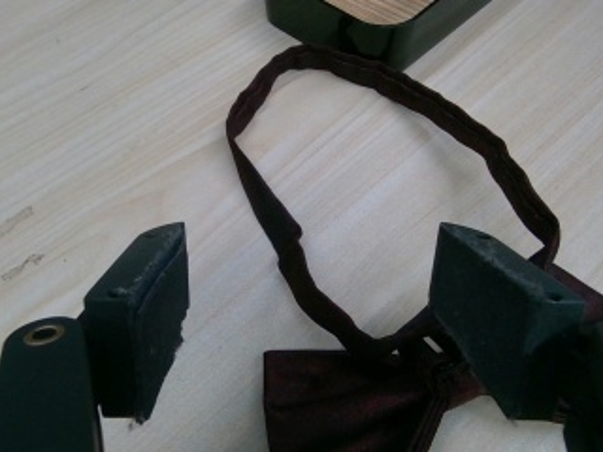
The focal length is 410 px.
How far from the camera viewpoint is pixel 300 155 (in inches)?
7.41

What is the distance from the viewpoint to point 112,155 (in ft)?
0.631

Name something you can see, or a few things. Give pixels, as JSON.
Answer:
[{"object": "dark bow tie", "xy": [366, 396]}]

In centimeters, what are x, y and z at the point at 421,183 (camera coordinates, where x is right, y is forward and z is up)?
(5.1, 17.9, 1.8)

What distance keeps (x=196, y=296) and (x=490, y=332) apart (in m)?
0.108

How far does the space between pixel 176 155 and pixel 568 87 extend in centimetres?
19.0

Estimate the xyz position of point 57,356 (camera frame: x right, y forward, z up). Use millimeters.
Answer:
(-38, 60, -20)

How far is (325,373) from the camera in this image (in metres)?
0.135

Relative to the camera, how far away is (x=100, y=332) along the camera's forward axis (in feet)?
0.219

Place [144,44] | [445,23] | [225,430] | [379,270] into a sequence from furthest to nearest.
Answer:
[144,44], [445,23], [379,270], [225,430]

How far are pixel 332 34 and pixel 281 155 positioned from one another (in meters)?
0.070

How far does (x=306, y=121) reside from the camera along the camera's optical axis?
198 millimetres

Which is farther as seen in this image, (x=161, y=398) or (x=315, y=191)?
(x=315, y=191)

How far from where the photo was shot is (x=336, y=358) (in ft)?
0.452

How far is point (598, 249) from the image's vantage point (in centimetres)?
16.2

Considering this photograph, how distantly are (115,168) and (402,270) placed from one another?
0.137 metres

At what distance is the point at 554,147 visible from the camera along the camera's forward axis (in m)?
0.186

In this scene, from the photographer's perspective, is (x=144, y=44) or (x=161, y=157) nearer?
(x=161, y=157)
